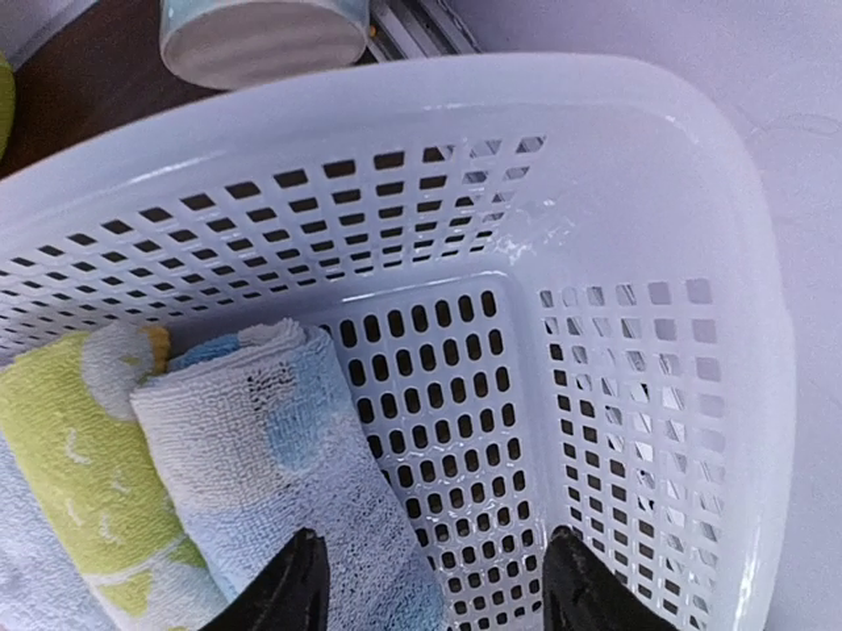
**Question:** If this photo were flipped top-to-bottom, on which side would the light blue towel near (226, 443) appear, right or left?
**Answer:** left

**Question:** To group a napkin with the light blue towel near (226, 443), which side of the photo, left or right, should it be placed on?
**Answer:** left

